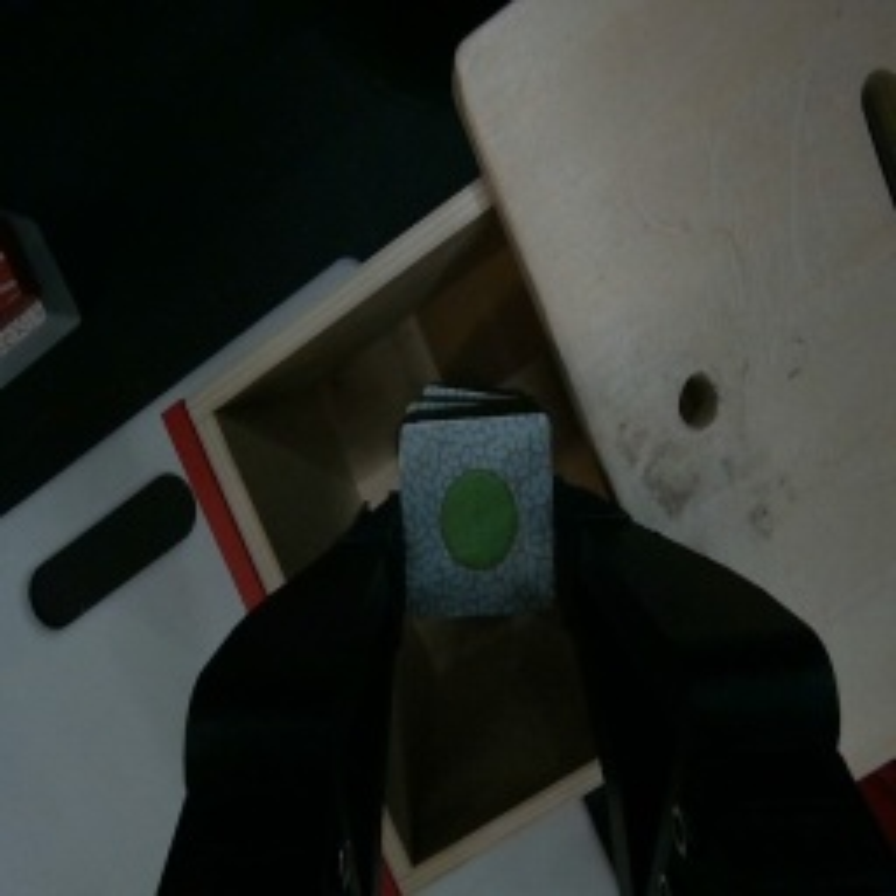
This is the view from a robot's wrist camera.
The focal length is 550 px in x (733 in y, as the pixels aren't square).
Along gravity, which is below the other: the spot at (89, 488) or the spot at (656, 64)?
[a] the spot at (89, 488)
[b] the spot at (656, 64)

a

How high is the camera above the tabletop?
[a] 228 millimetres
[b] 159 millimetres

a

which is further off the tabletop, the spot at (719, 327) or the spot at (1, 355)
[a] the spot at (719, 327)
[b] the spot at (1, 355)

a

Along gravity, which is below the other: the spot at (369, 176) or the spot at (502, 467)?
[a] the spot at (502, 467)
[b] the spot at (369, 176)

b

